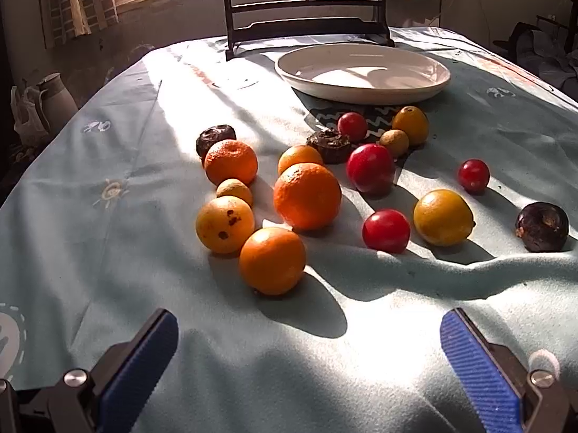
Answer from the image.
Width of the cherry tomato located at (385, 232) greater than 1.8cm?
Yes.
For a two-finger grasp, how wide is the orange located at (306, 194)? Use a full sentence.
To grasp the orange located at (306, 194), the gripper must open about 4cm.
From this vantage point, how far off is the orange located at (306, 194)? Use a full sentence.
The camera is separated from the orange located at (306, 194) by 21cm.
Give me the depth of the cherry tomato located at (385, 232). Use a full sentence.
The cherry tomato located at (385, 232) appears at a camera distance of 20cm.
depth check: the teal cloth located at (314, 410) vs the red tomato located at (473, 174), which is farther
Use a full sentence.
Of the two, the teal cloth located at (314, 410) and the red tomato located at (473, 174), the farther is the red tomato.
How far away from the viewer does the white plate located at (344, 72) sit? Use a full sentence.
The z-distance from the camera to the white plate located at (344, 72) is 47cm.
